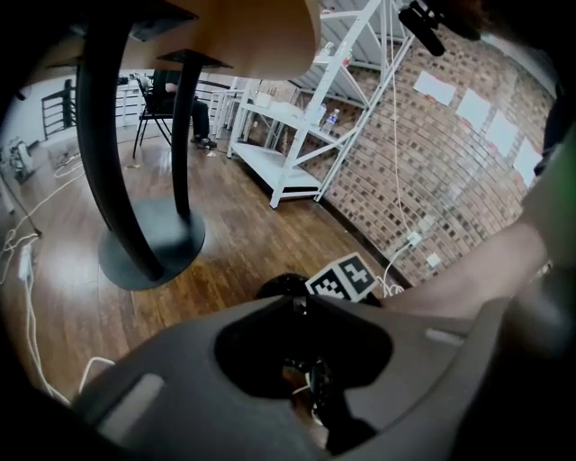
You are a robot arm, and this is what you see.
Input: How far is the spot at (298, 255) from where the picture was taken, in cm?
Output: 77.8 cm, roughly.
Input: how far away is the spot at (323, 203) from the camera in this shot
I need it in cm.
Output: It's about 133.1 cm away.
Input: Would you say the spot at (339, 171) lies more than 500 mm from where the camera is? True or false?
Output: True
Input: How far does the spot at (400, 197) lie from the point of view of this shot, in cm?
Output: The spot at (400, 197) sits about 83.5 cm away.
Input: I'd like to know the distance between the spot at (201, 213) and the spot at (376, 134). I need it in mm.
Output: Looks like 1362 mm.
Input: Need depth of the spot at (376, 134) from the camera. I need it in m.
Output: Approximately 0.835 m.
